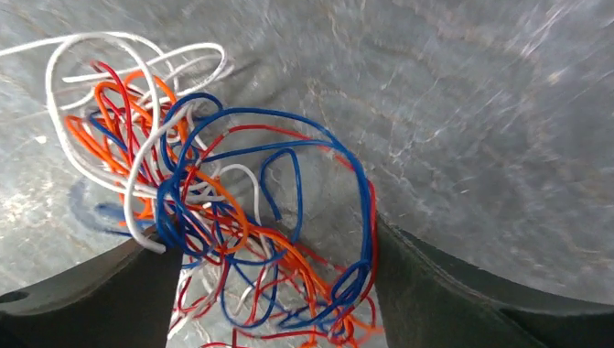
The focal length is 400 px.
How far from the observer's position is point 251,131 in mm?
172

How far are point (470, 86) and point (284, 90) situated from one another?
0.07 meters

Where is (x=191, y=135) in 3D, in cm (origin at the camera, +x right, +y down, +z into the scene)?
(-4.7, -1.5, 15.7)

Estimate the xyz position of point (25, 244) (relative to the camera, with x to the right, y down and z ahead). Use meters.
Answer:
(-0.156, 0.039, 0.206)

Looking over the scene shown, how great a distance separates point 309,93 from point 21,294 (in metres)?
0.12

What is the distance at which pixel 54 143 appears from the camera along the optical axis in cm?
19.0

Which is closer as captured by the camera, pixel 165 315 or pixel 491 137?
pixel 165 315

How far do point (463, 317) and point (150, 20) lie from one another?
0.542ft

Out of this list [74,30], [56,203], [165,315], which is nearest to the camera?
[165,315]

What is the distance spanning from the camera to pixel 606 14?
143 mm

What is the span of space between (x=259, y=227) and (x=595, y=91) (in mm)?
137

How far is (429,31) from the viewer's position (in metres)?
0.15

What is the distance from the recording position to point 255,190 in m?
0.18

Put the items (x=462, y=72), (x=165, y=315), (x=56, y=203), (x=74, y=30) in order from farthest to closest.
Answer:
1. (x=56, y=203)
2. (x=74, y=30)
3. (x=462, y=72)
4. (x=165, y=315)

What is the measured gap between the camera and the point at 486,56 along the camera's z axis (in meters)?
0.15

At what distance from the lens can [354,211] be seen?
17.2cm

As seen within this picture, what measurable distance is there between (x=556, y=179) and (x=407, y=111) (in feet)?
0.20

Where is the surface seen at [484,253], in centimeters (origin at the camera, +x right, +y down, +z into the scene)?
(7.2, 3.2, 16.7)

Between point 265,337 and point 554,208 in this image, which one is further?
point 265,337

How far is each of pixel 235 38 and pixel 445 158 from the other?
99 millimetres

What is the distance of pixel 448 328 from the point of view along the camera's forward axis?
0.08 m

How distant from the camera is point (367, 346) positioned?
185 mm

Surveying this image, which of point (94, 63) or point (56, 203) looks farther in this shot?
point (56, 203)
